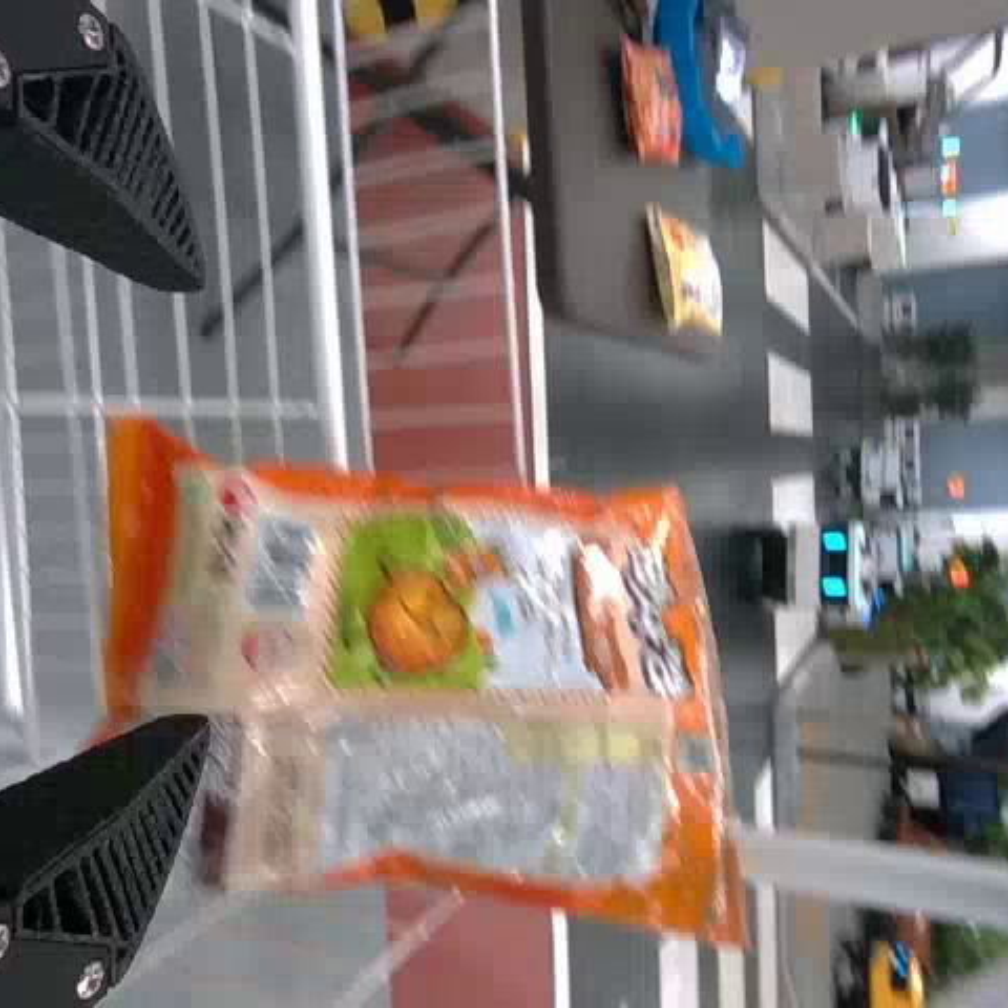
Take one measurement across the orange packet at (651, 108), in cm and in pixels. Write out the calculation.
Physical size ≈ 16.9 cm
Edge pixels: (648, 45), (655, 163)
Size in the image = √((655 - 648)² + (163 - 45)²) = 118 px
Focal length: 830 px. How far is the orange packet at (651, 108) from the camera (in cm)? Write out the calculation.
Distance from the camera = focal length × physical size / size in the image = 830 × 16.9 / 118 = 118.9 cm
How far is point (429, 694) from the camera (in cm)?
25.8
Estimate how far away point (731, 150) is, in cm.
154.1
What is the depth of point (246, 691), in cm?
24.2
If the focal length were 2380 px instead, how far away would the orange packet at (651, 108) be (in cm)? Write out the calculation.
Distance from the camera = focal length × physical size / size in the image = 2380 × 16.9 / 118 = 340.9 cm
